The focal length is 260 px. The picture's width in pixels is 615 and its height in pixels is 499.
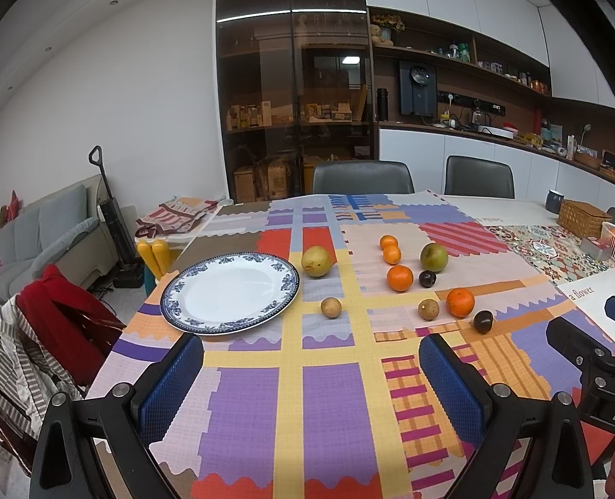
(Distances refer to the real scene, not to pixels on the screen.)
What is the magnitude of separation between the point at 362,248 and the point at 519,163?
1.58m

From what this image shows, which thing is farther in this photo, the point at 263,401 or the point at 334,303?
the point at 334,303

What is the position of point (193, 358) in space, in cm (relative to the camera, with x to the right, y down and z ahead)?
(-4.7, 4.4, 9.3)

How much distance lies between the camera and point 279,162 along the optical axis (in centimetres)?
148.0

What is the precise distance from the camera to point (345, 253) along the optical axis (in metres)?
0.48

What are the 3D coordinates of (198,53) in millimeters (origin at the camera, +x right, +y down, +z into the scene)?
(-735, -1328, 1280)

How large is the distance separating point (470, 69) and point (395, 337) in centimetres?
194.1

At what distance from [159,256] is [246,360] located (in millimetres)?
1166

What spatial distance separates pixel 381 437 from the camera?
0.18m

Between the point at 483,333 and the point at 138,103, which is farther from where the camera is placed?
the point at 138,103

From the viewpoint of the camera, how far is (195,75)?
4.425 feet

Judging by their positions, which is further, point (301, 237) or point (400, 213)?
point (400, 213)

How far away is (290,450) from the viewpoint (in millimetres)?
173

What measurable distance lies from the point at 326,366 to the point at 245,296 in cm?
16.8

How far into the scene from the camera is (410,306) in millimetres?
332

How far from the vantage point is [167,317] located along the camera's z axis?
309 mm

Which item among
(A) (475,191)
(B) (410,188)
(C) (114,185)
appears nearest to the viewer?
(B) (410,188)

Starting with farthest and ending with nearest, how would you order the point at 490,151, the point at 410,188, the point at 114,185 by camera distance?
1. the point at 114,185
2. the point at 490,151
3. the point at 410,188

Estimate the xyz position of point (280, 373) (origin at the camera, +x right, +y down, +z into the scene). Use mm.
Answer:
(-29, 129, 251)

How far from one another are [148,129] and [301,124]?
1.12m

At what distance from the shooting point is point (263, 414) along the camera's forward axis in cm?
20.7

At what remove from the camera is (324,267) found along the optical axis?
395 mm

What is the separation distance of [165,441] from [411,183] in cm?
97.0
